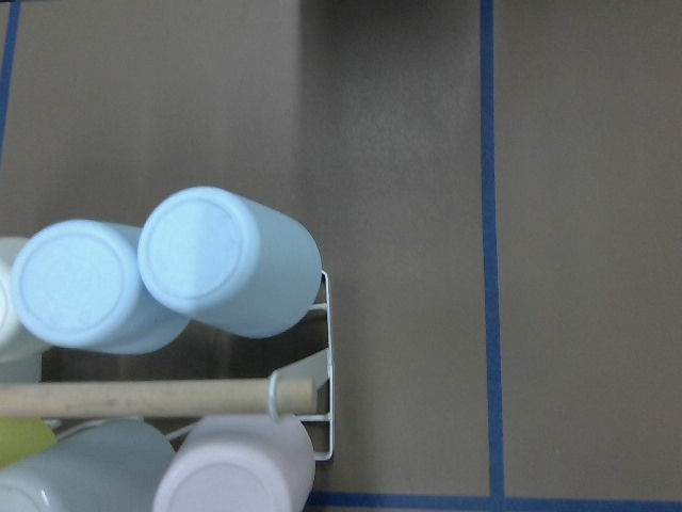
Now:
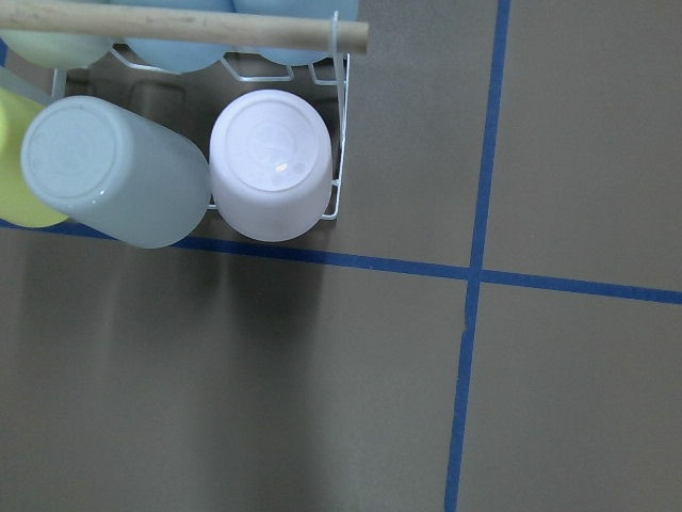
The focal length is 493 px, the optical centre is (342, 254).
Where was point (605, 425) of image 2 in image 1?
out of view
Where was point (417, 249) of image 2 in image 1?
[427, 480]
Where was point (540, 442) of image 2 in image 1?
out of view
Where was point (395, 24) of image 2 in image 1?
[373, 229]
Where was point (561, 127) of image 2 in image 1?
[571, 321]
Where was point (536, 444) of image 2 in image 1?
out of view
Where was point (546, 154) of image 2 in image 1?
[559, 354]
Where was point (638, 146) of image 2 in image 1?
[665, 333]
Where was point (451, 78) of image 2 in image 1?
[440, 281]
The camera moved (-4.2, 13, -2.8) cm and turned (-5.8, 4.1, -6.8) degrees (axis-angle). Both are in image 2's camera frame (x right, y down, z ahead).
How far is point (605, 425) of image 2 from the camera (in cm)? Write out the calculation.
In image 1: out of view, so can't triangulate
Estimated depth ≈ 38.2 cm
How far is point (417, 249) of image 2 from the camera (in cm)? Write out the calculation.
In image 1: (427, 480)
Lens distortion: small
With the camera's turn undone = (427, 480) rotated by (5.8, -4.1, 6.8) degrees = (365, 427)
Shift in y = 427 - 249 = 178 px
Pixels from centre = 427 - 254 = 173 px
Depth = (focal length * move down - pixels from centre * move ahead) / shift = (493 * 13 - 173 * (-2.8)) / 178 = (6409 - (-484.4)) / 178 = 6893.4 / 178 = 38.7 cm
